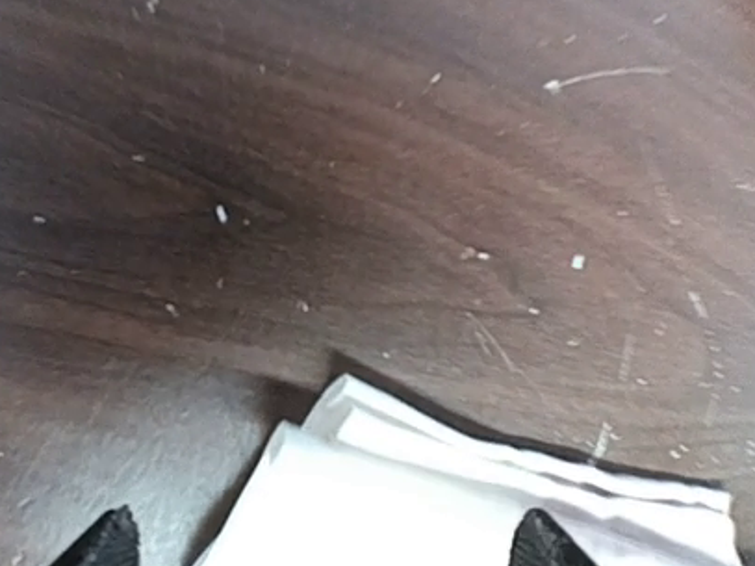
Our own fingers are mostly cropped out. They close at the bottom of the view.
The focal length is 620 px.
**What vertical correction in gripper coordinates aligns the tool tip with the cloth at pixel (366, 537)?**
Move the gripper 5.4cm down.

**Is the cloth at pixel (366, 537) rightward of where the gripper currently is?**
yes

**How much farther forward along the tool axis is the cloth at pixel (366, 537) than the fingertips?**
I'd say 4.1cm.

